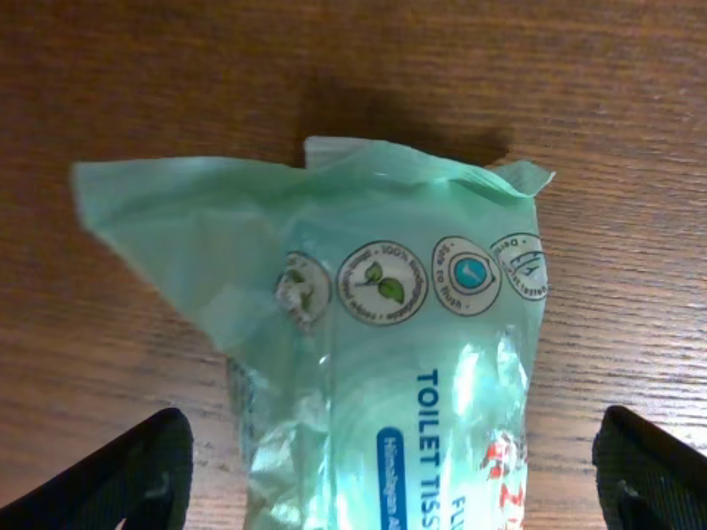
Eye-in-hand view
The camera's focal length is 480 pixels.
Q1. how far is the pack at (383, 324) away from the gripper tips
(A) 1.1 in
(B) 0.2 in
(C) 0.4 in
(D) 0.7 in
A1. (A) 1.1 in

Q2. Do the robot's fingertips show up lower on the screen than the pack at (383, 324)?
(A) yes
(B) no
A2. (A) yes

